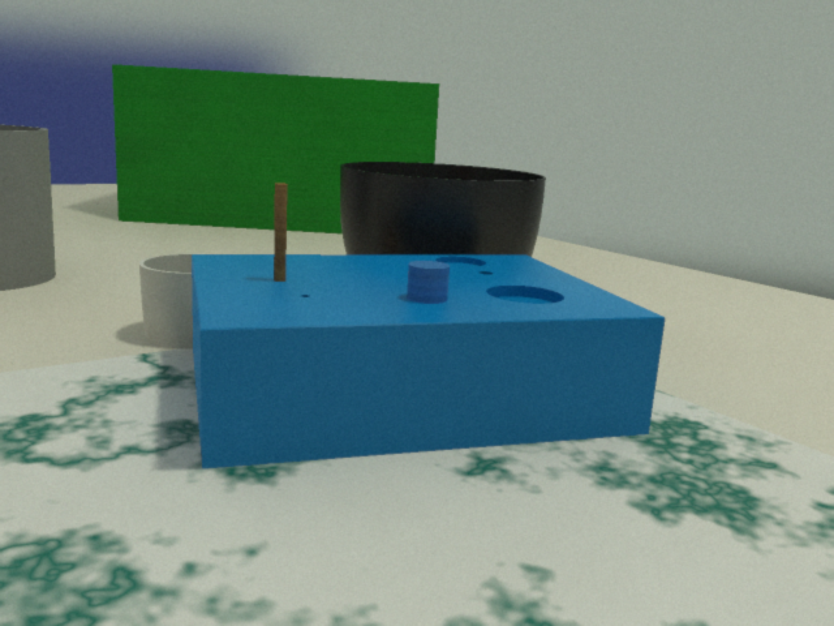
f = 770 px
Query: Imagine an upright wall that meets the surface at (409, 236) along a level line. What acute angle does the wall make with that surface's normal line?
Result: approximately 84 degrees
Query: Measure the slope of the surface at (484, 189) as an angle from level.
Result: approximately 90 degrees
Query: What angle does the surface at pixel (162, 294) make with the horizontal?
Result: approximately 88 degrees
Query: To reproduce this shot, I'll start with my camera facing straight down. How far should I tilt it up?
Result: approximately 75 degrees
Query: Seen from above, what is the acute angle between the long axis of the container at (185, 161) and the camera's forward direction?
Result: approximately 90 degrees
